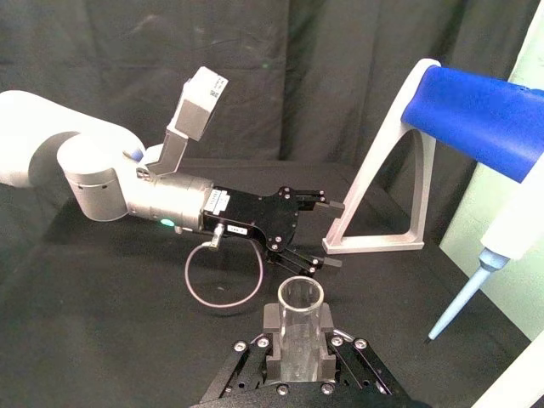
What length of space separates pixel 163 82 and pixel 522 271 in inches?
34.00

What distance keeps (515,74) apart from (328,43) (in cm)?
41.6

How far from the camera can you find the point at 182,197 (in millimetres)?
339

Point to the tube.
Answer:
(302,319)

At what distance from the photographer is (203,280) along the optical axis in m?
0.42

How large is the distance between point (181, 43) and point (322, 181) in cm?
40.1

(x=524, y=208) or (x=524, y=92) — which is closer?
(x=524, y=208)

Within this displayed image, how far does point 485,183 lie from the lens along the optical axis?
787 millimetres

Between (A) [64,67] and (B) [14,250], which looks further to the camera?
(B) [14,250]

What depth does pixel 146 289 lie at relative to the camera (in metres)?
0.40

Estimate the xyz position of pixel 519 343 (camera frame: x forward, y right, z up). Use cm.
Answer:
(39.2, 29.4, -16.5)

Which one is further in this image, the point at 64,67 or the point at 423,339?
the point at 64,67

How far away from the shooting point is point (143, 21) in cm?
63.5

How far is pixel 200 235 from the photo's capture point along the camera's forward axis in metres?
0.51

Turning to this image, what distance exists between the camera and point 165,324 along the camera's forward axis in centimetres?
36.2

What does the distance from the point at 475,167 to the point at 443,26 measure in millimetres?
335

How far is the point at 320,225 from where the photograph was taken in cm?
56.5

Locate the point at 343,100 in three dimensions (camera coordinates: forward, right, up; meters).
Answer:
(0.759, 0.165, 0.236)
